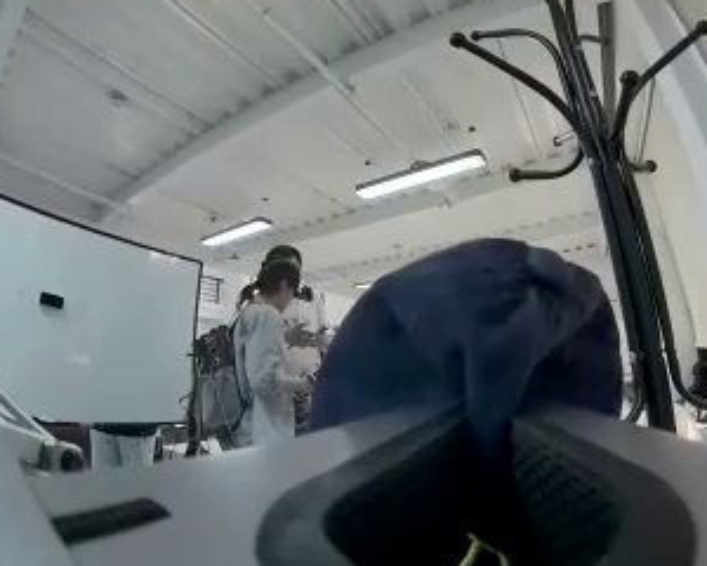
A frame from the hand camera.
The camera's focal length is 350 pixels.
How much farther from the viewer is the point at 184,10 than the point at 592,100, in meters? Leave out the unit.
1.42

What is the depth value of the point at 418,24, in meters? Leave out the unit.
1.75

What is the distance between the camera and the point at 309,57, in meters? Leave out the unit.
1.85

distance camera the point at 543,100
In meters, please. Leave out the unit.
2.22

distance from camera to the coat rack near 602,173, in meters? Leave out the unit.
0.35

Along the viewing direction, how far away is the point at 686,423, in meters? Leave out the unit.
1.35

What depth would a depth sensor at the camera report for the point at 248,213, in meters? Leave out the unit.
4.57

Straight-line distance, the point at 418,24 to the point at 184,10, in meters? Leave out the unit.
1.38

